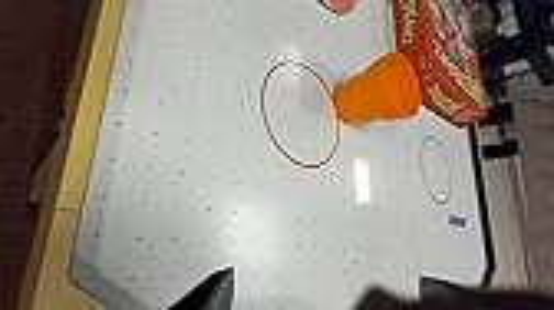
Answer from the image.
Am I right that the orange cup-shaped bowl located at 380,87 is wider than 110 mm?
1: No
2: Yes
=> 1
Which one's further back, the red box located at 440,57 or the orange cup-shaped bowl located at 380,87?
1: the red box
2: the orange cup-shaped bowl
=> 1
length the orange cup-shaped bowl located at 380,87 please
1: 98 mm
2: 13 mm
3: 26 mm
4: 51 mm
=> 1
